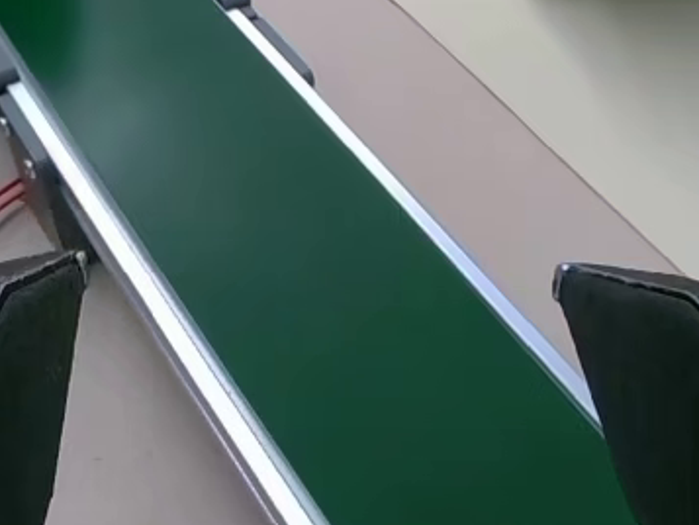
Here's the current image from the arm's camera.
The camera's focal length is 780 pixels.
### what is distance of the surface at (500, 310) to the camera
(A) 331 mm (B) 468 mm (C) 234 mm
(C) 234 mm

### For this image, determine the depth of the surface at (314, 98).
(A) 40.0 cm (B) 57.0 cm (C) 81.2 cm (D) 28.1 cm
(D) 28.1 cm

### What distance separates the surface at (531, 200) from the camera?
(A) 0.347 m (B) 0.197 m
(A) 0.347 m

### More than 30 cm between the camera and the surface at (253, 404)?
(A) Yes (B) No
(B) No

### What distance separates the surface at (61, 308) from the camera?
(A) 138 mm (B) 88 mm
(B) 88 mm

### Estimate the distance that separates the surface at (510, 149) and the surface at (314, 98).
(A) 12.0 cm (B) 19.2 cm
(A) 12.0 cm

